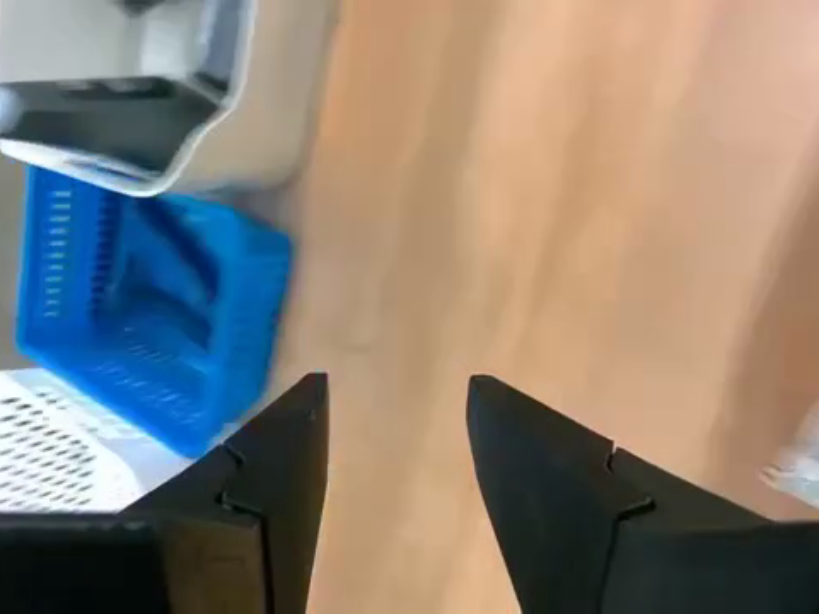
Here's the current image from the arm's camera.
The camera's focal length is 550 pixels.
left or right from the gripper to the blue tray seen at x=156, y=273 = left
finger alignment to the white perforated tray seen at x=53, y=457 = 193 mm to the left; 147 mm down
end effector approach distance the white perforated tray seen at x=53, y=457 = 193 mm
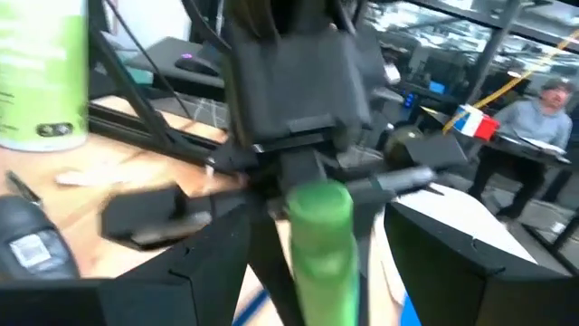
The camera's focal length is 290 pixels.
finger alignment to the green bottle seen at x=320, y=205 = 2 mm to the left; 9 mm up
